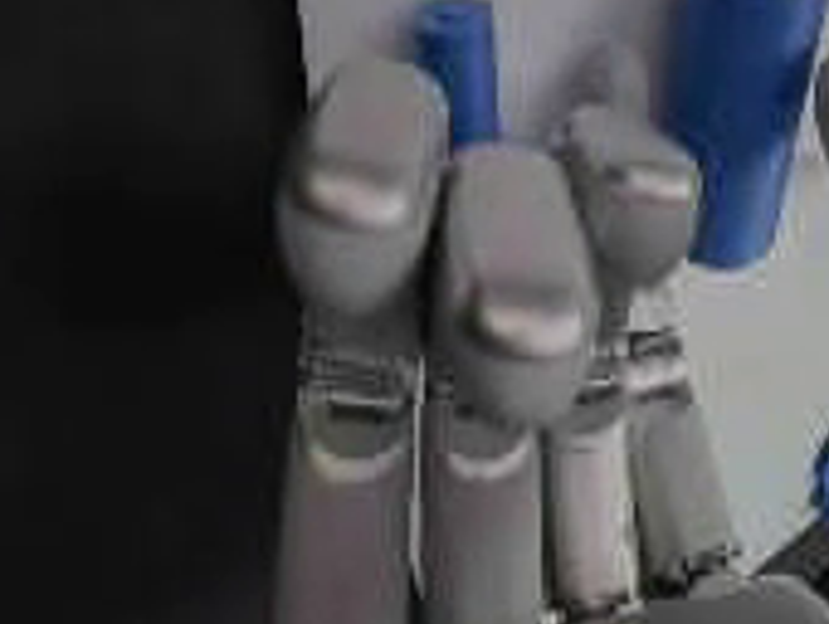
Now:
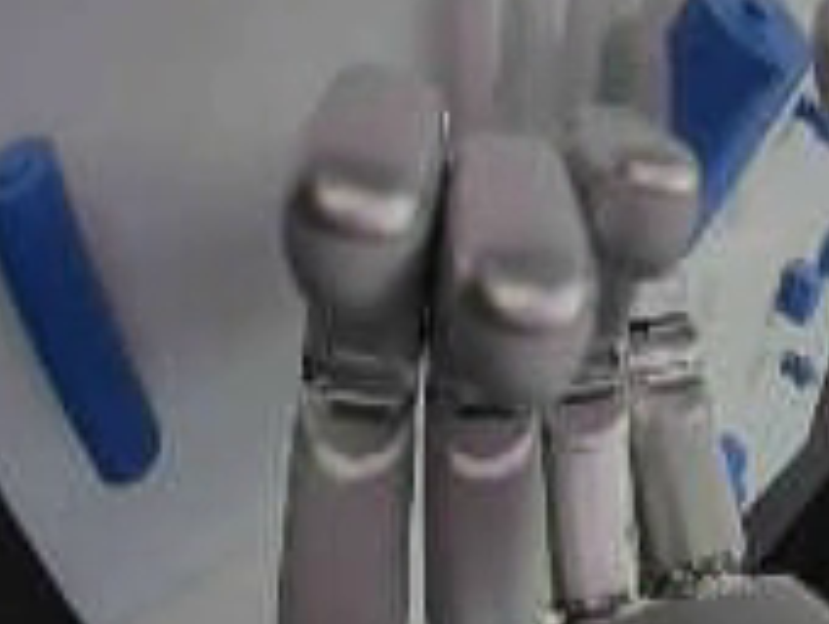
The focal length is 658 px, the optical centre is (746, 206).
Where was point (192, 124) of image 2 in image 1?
out of view
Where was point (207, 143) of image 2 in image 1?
[573, 18]
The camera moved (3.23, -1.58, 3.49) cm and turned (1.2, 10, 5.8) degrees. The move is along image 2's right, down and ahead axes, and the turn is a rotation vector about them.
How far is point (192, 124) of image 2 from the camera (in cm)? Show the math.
In image 1: out of view, so can't triangulate
Depth ≈ 9.0 cm
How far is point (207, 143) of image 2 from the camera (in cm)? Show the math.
In image 1: (573, 18)
Lens distortion: too large to triangulate
Depth ≈ 9.3 cm
